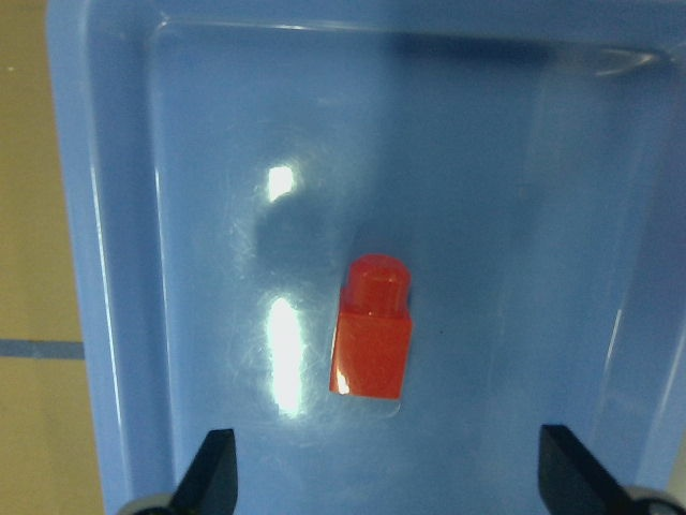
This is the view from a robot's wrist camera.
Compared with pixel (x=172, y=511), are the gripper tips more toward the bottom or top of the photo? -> top
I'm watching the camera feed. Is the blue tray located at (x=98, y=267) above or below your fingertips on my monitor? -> above
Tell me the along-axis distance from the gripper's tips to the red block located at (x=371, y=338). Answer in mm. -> 47 millimetres
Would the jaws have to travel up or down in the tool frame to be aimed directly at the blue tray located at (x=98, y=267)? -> up
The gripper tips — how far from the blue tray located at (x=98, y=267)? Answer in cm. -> 13.1 centimetres
